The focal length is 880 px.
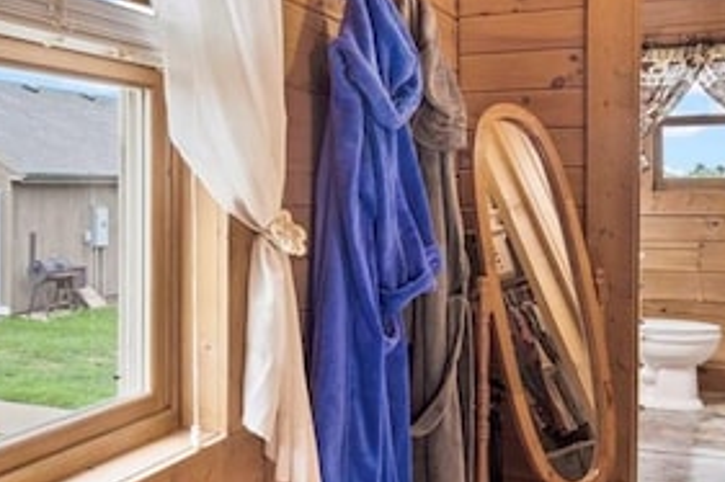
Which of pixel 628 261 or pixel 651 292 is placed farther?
pixel 651 292

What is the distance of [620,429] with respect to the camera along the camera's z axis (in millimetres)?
3036

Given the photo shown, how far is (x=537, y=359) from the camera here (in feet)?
9.32

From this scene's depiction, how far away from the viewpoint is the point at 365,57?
6.15 feet

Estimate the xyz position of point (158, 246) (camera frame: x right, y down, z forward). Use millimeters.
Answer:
(-371, 9, 1566)

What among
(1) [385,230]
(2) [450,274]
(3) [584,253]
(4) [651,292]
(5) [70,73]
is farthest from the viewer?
(4) [651,292]

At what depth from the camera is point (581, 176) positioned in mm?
3000

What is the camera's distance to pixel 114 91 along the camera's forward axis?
148cm

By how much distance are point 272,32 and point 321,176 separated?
1.46 ft

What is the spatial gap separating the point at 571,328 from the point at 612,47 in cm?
92

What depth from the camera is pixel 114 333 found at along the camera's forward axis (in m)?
1.53

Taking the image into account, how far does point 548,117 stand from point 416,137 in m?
0.88

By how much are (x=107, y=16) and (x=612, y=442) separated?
2.18m

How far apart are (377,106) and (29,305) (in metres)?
0.86

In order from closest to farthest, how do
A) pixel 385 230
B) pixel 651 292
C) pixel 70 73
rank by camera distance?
1. pixel 70 73
2. pixel 385 230
3. pixel 651 292

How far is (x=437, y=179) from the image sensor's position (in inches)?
92.3

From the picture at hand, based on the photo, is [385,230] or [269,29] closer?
[269,29]

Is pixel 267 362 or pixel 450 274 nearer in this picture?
pixel 267 362

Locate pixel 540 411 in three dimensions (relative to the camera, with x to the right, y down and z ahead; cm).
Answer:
(53, 51, 285)

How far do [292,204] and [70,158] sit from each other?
0.58 m

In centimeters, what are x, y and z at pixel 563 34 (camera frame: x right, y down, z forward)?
(66, -69, 299)

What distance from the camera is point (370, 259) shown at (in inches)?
75.5

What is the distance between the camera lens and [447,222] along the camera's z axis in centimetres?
235
